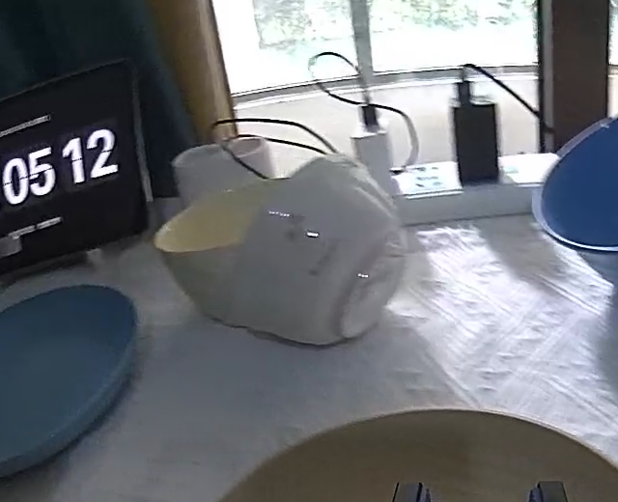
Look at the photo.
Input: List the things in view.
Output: Digital clock display, bowls, plates, power strip, chargers, cables, window, white tablecloth
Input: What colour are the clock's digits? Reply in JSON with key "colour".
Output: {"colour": "white"}
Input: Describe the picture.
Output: A table with a white cloth by a window holds several dishes, a tilted pale bowl, a digital clock display, and a power strip with chargers plugged in.
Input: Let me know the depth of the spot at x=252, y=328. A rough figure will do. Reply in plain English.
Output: The spot at x=252, y=328 lies at roughly 15 inches from the camera.
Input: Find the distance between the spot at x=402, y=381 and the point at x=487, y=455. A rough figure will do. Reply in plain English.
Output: The spot at x=402, y=381 and the point at x=487, y=455 sit about 4 inches from each other.
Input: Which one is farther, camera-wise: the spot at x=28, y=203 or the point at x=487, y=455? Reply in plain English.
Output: Of the spot at x=28, y=203 and the point at x=487, y=455, the more distant from the viewpoint is the spot at x=28, y=203.
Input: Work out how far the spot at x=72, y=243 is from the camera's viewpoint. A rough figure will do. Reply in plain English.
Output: The range from the camera to the spot at x=72, y=243 is 22 inches.
